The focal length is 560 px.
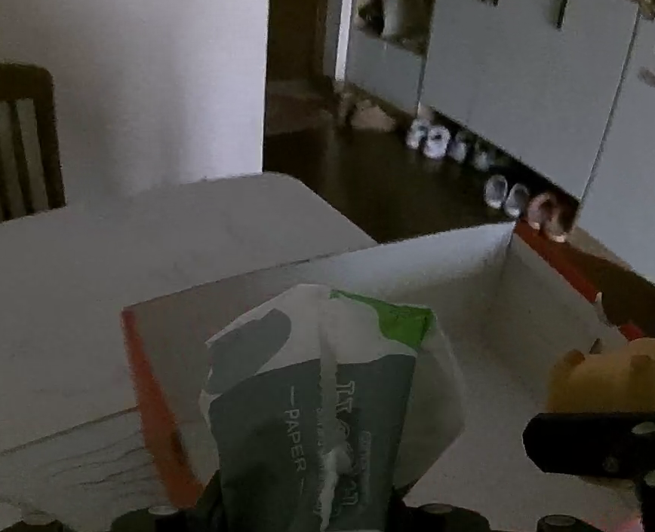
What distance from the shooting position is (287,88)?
3.038 metres

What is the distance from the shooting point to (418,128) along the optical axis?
8.457 ft

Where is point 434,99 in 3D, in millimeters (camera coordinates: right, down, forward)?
(496, -783, 2535)

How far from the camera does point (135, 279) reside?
1.549ft

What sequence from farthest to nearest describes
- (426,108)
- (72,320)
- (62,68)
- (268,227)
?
(426,108) → (62,68) → (268,227) → (72,320)

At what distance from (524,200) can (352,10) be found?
1469 millimetres

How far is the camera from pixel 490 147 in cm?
240.9

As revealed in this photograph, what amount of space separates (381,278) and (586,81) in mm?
1822

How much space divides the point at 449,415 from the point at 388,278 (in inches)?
9.52

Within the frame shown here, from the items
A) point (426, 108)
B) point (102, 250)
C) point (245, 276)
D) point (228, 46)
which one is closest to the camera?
point (245, 276)

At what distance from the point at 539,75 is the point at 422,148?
0.723m

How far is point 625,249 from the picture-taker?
6.010 feet

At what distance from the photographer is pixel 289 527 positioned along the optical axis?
99mm

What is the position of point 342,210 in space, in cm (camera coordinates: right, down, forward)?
(5.8, -20.7, 210.1)

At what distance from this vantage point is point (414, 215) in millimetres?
2119

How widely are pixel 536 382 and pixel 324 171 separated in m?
2.025

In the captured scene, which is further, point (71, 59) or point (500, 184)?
point (500, 184)

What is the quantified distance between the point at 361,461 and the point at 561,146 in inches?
84.08

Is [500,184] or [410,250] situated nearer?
[410,250]

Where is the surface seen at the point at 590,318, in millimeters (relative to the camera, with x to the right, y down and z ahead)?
(173, 30, 343)

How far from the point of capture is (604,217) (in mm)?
1883

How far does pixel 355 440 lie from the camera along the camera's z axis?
0.349 ft

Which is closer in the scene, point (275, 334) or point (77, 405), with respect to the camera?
point (275, 334)
